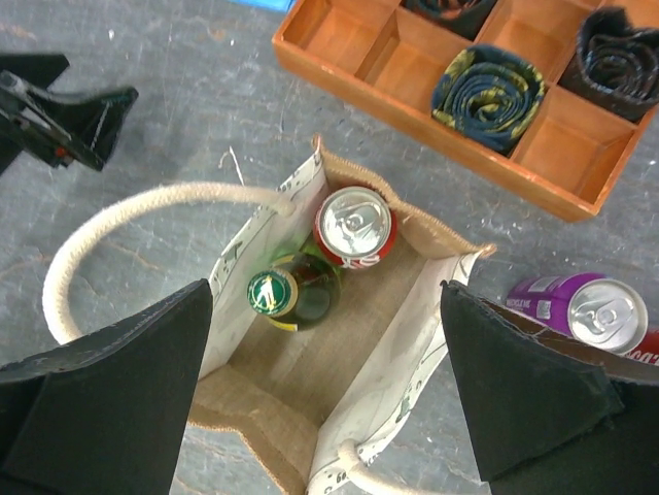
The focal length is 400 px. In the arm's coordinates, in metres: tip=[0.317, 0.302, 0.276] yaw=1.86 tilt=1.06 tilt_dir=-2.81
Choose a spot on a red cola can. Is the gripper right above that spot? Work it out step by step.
Red cola can: at (646, 353)
Where the gripper would land: (345, 307)
Error right in the image: about 0.250 m
Error up in the image: about -0.040 m
Image right, in the arm's axes = (cos(yaw), sin(yaw)) = (cos(1.86), sin(1.86)) = (-0.285, 0.958)
Image up, in the arm's axes = (-sin(yaw), cos(yaw)) = (-0.958, -0.285)
Move = error right * image right + error up * image up = 0.250 * (-0.285, 0.958) + (-0.040) * (-0.958, -0.285) = (-0.033, 0.251) m
Target = tip + move = (0.317, 0.302) + (-0.033, 0.251) = (0.284, 0.553) m
Length of the move = sqrt((-0.033)^2 + 0.251^2) = 0.253 m
Lined up (within 0.02 m)? 0.253 >= 0.02, so no
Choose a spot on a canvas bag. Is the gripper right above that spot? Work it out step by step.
Canvas bag: at (314, 396)
Where the gripper would land: (345, 307)
Error right in the image: about -0.031 m
Error up in the image: about -0.086 m
Image right, in the arm's axes = (cos(yaw), sin(yaw)) = (cos(1.86), sin(1.86)) = (-0.285, 0.958)
Image up, in the arm's axes = (-sin(yaw), cos(yaw)) = (-0.958, -0.285)
Move = error right * image right + error up * image up = -0.031 * (-0.285, 0.958) + (-0.086) * (-0.958, -0.285) = (0.091, -0.005) m
Target = tip + move = (0.317, 0.302) + (0.091, -0.005) = (0.408, 0.297) m
Length of the move = sqrt(0.091^2 + (-0.005)^2) = 0.091 m
Lined up (within 0.02 m)? 0.091 >= 0.02, so no
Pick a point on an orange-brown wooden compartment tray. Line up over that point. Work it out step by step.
Orange-brown wooden compartment tray: at (372, 52)
Where the gripper would land: (345, 307)
Error right in the image: about 0.031 m
Error up in the image: about 0.249 m
Image right, in the arm's axes = (cos(yaw), sin(yaw)) = (cos(1.86), sin(1.86)) = (-0.285, 0.958)
Image up, in the arm's axes = (-sin(yaw), cos(yaw)) = (-0.958, -0.285)
Move = error right * image right + error up * image up = 0.031 * (-0.285, 0.958) + 0.249 * (-0.958, -0.285) = (-0.247, -0.041) m
Target = tip + move = (0.317, 0.302) + (-0.247, -0.041) = (0.070, 0.261) m
Length of the move = sqrt((-0.247)^2 + (-0.041)^2) = 0.250 m
Already lined up (within 0.02 m)? 0.250 >= 0.02, so no
